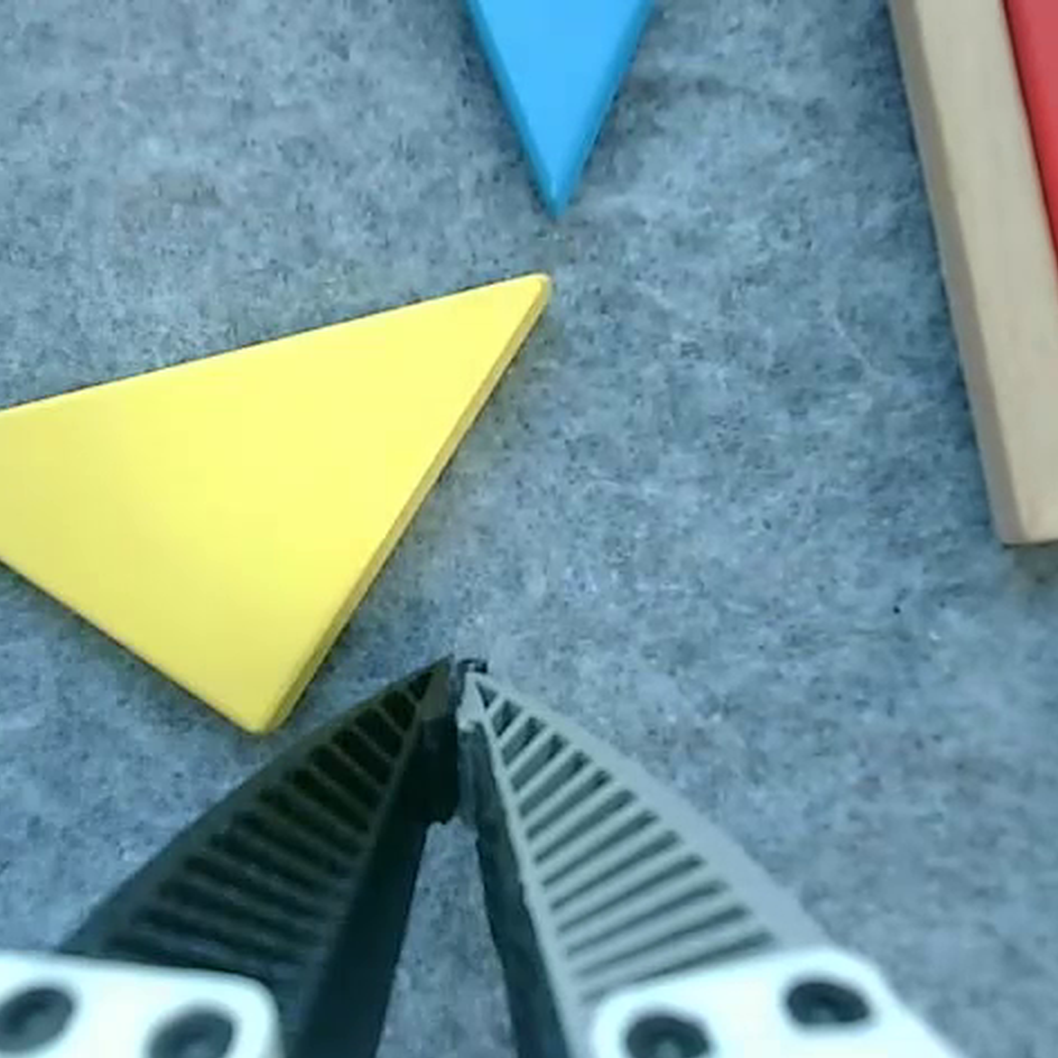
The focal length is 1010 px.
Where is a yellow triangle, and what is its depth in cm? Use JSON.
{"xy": [225, 503], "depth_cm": 12.4}
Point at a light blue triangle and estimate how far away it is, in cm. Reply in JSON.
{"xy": [557, 70], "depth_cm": 12.3}
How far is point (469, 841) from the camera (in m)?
0.126
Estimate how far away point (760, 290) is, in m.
0.128
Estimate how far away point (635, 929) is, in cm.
8.0
